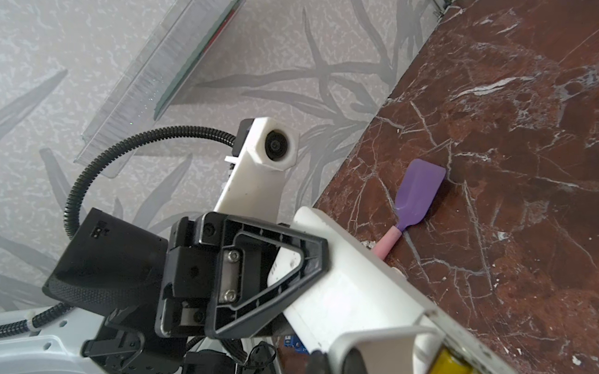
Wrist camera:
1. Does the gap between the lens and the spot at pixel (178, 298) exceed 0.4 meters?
no
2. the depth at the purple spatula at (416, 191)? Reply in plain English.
The estimated depth of the purple spatula at (416, 191) from the camera is 0.434 meters.
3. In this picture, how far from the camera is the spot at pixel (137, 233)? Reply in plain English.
The camera is separated from the spot at pixel (137, 233) by 0.260 meters.
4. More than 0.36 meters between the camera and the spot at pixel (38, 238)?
yes
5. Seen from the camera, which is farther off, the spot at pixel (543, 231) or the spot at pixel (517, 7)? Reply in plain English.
Comparing how far the spot at pixel (543, 231) and the spot at pixel (517, 7) are from the camera, the farther is the spot at pixel (517, 7).
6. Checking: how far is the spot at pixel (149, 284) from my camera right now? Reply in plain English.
From the viewpoint of this photo, the spot at pixel (149, 284) is 0.249 meters away.
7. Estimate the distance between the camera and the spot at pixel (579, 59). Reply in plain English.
The z-distance from the camera to the spot at pixel (579, 59) is 0.348 meters.
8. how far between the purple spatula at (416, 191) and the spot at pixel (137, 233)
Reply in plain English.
As the crow flies, the purple spatula at (416, 191) to the spot at pixel (137, 233) is 0.339 meters.
